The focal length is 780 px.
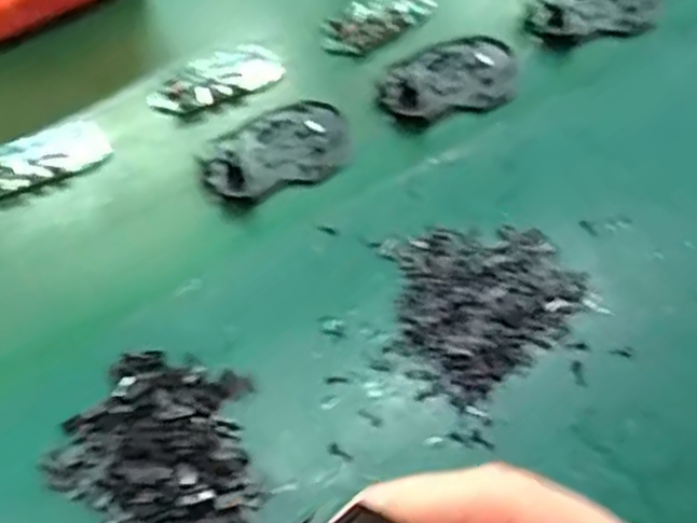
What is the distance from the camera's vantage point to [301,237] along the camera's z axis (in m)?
0.518

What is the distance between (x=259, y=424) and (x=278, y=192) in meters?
0.180

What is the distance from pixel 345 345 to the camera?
0.474 m

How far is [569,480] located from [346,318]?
15.5cm

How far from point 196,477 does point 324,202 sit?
21.4 cm

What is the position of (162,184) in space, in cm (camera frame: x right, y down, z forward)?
(-13.1, -5.2, 54.1)

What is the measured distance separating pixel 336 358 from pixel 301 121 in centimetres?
20.5

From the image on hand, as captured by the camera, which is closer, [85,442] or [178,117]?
[85,442]

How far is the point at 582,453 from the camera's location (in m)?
0.444

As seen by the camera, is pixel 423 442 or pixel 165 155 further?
pixel 165 155

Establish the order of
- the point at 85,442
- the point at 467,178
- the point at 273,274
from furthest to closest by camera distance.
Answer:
1. the point at 467,178
2. the point at 273,274
3. the point at 85,442

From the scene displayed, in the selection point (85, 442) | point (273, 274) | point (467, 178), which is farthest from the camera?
point (467, 178)

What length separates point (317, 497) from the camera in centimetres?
41.7

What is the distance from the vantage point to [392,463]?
432 mm

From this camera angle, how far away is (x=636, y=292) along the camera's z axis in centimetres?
50.4

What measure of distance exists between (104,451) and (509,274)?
0.268m

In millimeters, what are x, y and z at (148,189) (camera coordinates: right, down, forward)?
(-141, -49, 540)

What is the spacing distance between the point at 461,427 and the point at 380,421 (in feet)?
0.149

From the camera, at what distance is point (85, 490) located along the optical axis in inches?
15.94

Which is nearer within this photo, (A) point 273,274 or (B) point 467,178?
(A) point 273,274

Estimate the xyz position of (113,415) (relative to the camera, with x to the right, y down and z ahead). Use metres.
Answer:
(-0.132, 0.087, 0.421)

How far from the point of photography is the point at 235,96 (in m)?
0.607

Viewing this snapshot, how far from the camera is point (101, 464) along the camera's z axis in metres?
0.410
